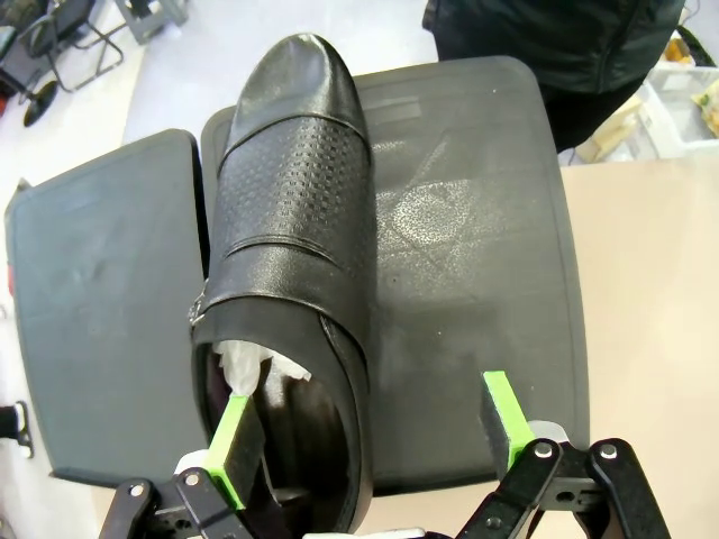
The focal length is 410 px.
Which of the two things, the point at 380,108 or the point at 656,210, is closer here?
the point at 380,108

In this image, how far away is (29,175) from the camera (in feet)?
5.71

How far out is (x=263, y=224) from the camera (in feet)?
0.52

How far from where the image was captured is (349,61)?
1.50m

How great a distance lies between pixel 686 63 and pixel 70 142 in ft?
9.57

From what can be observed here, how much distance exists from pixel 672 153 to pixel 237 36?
6.356 ft

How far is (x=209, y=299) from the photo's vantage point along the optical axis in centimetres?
14.4

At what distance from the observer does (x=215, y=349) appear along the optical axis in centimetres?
15.2

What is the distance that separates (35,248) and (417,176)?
0.997 feet

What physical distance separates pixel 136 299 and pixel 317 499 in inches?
7.01

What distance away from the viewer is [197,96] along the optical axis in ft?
5.25

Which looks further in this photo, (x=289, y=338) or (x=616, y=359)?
(x=616, y=359)

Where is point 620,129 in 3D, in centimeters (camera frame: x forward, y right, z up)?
(115.0, 89.1, 50.6)

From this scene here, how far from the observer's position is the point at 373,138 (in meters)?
0.23

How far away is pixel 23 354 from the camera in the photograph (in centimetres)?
26.5

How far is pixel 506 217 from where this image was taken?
21.9 centimetres

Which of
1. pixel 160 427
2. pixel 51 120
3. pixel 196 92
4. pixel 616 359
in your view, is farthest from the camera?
pixel 51 120

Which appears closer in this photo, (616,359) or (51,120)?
(616,359)

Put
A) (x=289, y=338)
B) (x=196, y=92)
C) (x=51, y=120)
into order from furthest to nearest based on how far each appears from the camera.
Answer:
(x=51, y=120) → (x=196, y=92) → (x=289, y=338)

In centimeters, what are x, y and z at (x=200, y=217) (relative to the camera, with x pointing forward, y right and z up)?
(23.9, -10.1, 3.7)

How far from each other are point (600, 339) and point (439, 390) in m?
0.15

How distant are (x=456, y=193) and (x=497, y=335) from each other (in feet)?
0.27

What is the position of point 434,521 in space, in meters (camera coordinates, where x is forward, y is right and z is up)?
(0.271, 0.055, -0.188)
